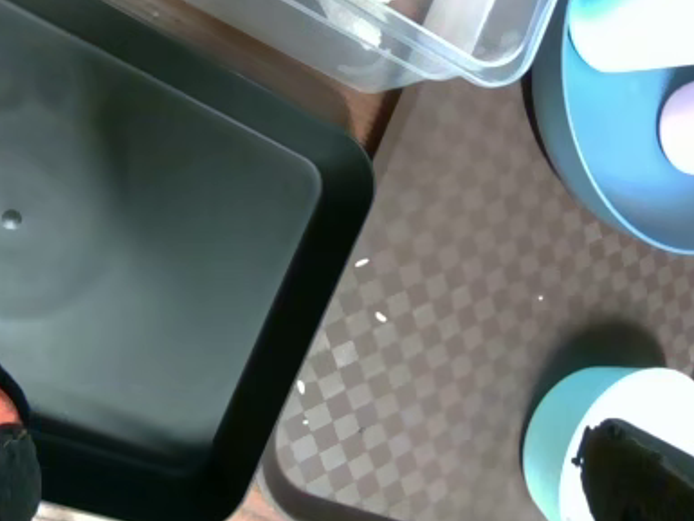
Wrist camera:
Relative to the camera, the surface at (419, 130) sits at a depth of 314 millimeters.
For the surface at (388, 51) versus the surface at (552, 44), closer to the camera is the surface at (388, 51).
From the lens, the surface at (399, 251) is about 316 millimeters away.
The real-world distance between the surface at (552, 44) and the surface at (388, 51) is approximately 120 millimeters.
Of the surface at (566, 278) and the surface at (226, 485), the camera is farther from the surface at (566, 278).
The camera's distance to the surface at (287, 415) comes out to 299 millimeters.
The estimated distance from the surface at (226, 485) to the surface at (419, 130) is 202 millimeters.
